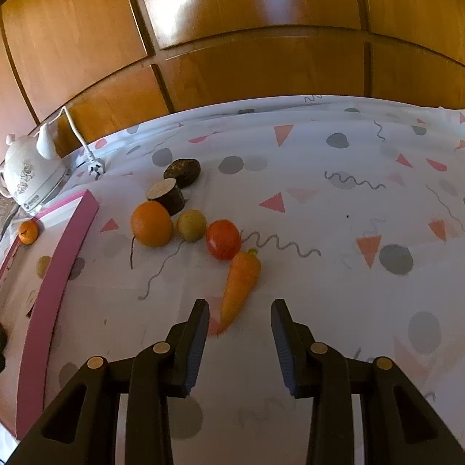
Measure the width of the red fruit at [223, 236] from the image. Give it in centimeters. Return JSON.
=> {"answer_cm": 2.5}
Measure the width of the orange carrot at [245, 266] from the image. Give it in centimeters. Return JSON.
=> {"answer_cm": 1.6}
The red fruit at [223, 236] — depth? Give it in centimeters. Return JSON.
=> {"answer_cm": 16.2}
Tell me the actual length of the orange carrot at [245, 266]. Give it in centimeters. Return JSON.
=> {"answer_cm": 5.0}
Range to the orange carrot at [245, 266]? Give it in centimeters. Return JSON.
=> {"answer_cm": 14.6}
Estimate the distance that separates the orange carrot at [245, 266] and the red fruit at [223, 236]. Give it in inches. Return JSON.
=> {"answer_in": 1.2}
